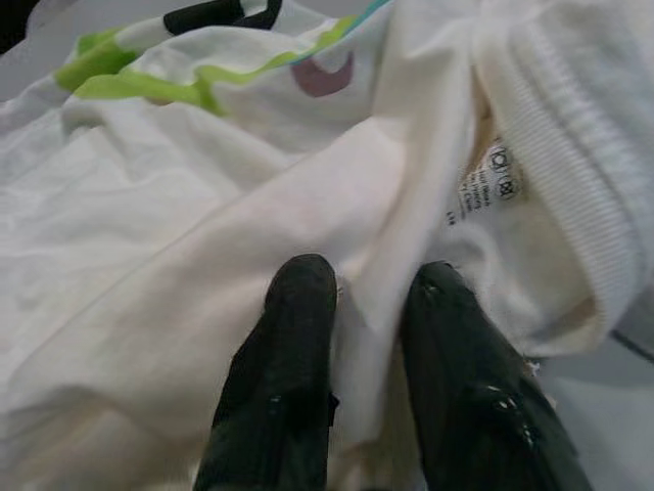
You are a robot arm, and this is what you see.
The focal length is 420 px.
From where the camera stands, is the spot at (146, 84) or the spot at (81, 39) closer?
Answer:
The spot at (146, 84).
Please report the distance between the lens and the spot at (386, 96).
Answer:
12.7 cm.
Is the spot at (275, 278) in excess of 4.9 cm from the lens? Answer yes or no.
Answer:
Yes.
